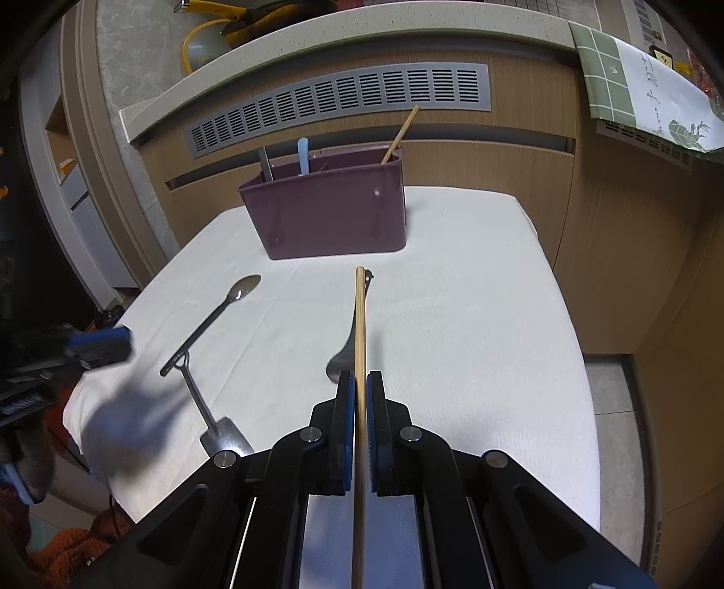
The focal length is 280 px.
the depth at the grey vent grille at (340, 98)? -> roughly 356 millimetres
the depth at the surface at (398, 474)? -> roughly 69 millimetres
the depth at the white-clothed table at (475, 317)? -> roughly 223 millimetres
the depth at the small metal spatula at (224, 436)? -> roughly 178 millimetres
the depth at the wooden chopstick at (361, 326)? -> roughly 140 millimetres
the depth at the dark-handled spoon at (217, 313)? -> roughly 288 millimetres
